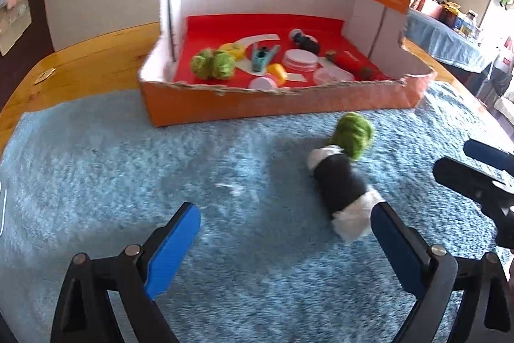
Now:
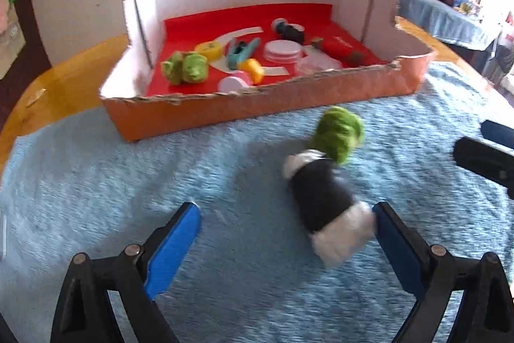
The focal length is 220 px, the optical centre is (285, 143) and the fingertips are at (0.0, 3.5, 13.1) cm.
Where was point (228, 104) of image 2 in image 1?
[257, 101]
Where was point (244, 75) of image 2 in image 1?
[272, 77]
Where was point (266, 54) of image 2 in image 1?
[286, 61]
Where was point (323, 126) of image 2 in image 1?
[342, 127]
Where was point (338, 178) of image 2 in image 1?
[355, 170]
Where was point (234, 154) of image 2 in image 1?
[263, 145]
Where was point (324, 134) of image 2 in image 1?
[341, 134]
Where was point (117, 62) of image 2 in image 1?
[152, 50]
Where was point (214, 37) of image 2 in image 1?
[235, 39]
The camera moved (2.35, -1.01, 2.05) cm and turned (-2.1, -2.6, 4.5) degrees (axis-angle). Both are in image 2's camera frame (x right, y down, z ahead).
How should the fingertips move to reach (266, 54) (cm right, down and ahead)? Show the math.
Same point in image 1: (286, 61)
Lens distortion: small
Without the rotation = (286, 61) rotated by (2.1, 2.6, -4.5) degrees = (289, 51)
Shift in x = 289 - 266 = 23 px
Pixels from centre = 289 - 285 = 4 px
Depth = (focal length * move right - pixels from centre * move ahead) / shift = (220 * 2.35 - 4 * 2.05) / 23 = (517 - 8.2) / 23 = 508.8 / 23 = 22.1 cm
Right of the camera ~ -2.0 cm
Down from the camera ~ -9.4 cm
Offset = (right, down, depth) - fingertips = (-2.0, -9.4, 22.1) - (0.0, 3.5, 13.1) = (-2.0, -12.9, 9.0) cm
Is that point where the fingertips would close? no
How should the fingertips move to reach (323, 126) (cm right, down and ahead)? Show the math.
Same point in image 1: (342, 127)
Lens distortion: small
Without the rotation = (342, 127) rotated by (2.1, 2.6, -4.5) degrees = (351, 114)
Shift in x = 351 - 323 = 28 px
Pixels from centre = 351 - 285 = 66 px
Depth = (focal length * move right - pixels from centre * move ahead) / shift = (220 * 2.35 - 66 * 2.05) / 28 = (517 - 135.3) / 28 = 381.7 / 28 = 13.6 cm
Right of the camera = (x - centre x) * depth / focal length = (323 - 285) * 13.6 / 220 = 2.3 cm
Down from the camera = (y - centre y) * depth / focal length = (126 - 143) * 13.6 / 220 = -1.1 cm
Offset = (right, down, depth) - fingertips = (2.3, -1.1, 13.6) - (0.0, 3.5, 13.1) = (2.3, -4.6, 0.5) cm
Is that point where the fingertips would close? no
